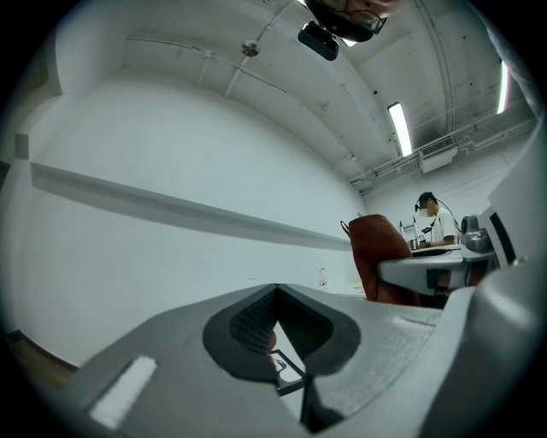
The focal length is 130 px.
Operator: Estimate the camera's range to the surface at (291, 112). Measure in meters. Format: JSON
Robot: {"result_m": 1.515}
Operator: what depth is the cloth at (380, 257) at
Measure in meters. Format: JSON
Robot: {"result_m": 0.139}
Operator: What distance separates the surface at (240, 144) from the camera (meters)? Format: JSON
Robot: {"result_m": 1.156}
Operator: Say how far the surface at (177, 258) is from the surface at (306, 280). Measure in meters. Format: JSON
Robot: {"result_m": 1.234}
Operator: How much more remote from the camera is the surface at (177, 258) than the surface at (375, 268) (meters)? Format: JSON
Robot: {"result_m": 0.576}
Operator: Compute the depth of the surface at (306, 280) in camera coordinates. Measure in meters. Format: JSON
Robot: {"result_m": 1.324}
